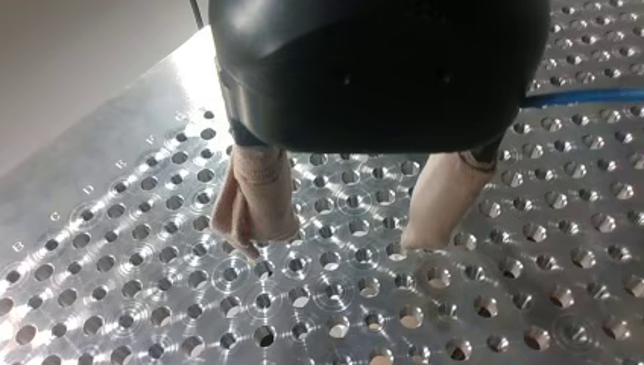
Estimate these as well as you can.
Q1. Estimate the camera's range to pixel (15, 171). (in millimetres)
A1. 245 mm

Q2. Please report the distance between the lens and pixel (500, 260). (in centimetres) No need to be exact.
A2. 19 cm

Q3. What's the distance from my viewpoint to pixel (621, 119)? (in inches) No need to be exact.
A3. 9 in

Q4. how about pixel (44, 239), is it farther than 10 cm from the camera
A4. yes

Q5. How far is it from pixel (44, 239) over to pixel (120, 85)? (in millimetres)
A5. 106 mm

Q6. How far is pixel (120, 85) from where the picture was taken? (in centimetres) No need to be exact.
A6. 28 cm

